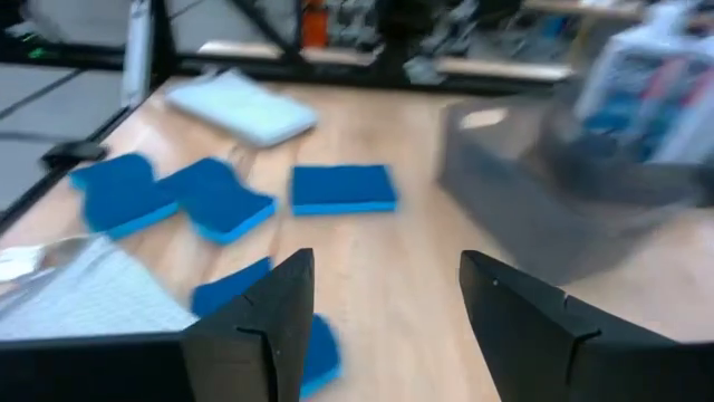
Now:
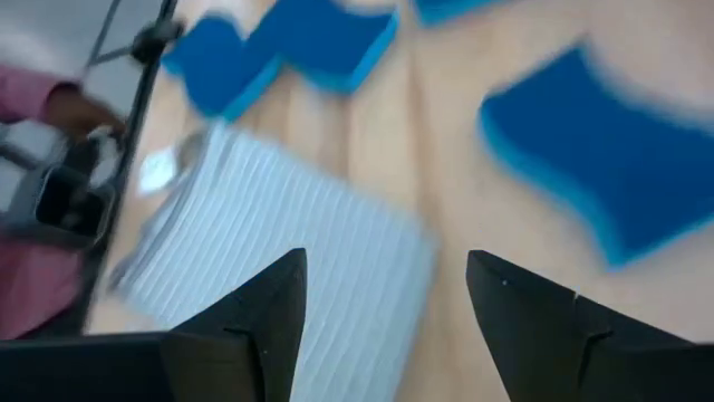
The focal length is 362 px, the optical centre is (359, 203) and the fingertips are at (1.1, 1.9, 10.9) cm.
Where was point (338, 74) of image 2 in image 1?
[219, 229]
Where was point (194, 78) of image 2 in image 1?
[96, 197]
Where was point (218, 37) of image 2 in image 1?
[134, 172]
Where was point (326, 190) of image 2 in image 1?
[173, 312]
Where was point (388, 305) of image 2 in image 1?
out of view
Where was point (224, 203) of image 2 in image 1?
[76, 303]
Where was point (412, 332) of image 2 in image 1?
out of view
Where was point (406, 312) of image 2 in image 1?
out of view
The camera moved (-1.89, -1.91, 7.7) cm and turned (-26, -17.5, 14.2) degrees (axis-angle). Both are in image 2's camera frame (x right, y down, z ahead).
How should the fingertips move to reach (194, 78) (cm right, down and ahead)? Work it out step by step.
Match in image 1: (96, 197)
Lens distortion: small, but the point shifts too little to triangulate reliably
Estimated depth ≈ 27.8 cm
Right of the camera ≈ -12.8 cm
Down from the camera ≈ -9.7 cm
Offset = (right, down, depth) - fingertips = (-12.8, -9.7, 27.8) - (1.1, 1.9, 10.9) = (-13.9, -11.6, 16.9) cm
Between the fingers? no
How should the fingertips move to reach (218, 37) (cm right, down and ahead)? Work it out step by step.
Match in image 1: (134, 172)
Lens distortion: small, but the point shifts too little to triangulate reliably
Estimated depth ≈ 28.8 cm
Right of the camera ≈ -11.4 cm
Down from the camera ≈ -13.3 cm
Offset = (right, down, depth) - fingertips = (-11.4, -13.3, 28.8) - (1.1, 1.9, 10.9) = (-12.5, -15.2, 17.9) cm
Between the fingers? no
